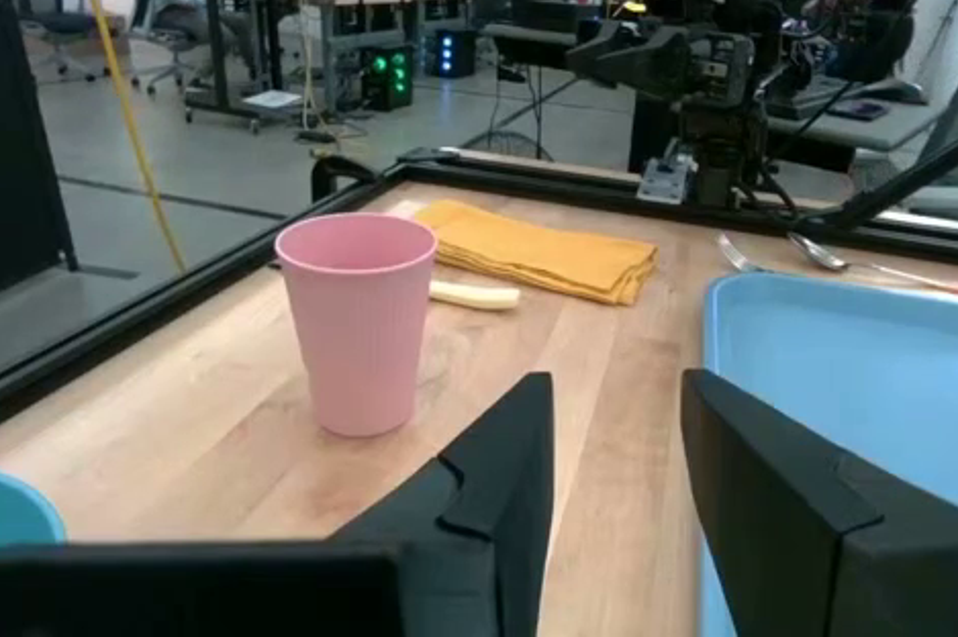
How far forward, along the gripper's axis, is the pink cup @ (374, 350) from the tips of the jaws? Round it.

around 21 centimetres

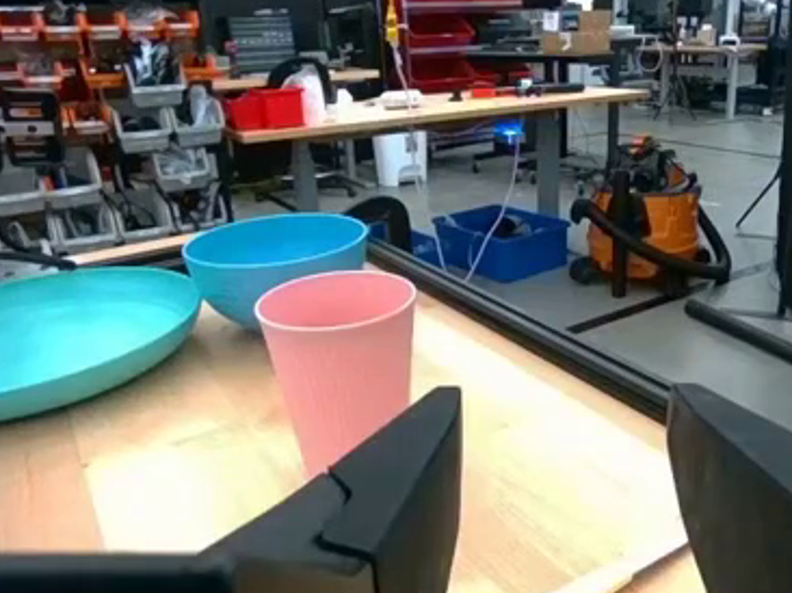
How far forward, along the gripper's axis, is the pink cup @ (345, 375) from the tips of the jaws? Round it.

around 20 centimetres

